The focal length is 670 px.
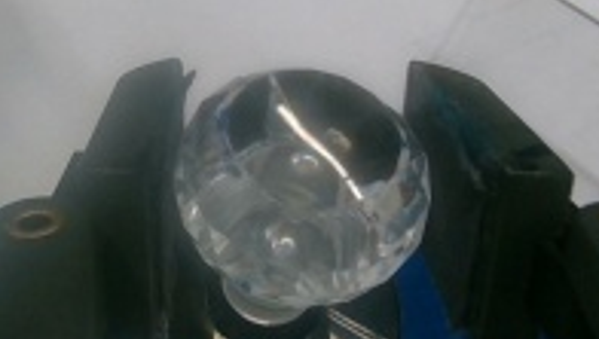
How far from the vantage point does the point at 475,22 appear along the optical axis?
256 mm

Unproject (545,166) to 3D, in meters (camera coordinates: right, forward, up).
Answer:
(0.028, 0.080, 0.001)

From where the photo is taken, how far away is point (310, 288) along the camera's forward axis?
0.088 m

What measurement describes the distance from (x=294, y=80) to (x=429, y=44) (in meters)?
0.281

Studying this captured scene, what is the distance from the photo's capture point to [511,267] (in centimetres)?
8.3

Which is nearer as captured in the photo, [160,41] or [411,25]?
[160,41]

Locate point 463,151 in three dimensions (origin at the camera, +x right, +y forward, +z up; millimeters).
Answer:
(20, 86, 3)

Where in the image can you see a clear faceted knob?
(297, 181)

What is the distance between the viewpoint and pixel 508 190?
7.9cm

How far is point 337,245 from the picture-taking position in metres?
0.088

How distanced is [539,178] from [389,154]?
19mm

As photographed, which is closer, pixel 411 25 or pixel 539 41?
pixel 539 41

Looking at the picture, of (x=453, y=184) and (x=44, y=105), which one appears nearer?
(x=453, y=184)

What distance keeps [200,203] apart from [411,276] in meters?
0.167

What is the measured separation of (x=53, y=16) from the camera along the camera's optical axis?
0.338 m

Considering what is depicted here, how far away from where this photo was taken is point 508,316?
8.6 cm

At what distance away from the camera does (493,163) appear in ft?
0.263

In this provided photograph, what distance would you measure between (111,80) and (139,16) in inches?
2.08
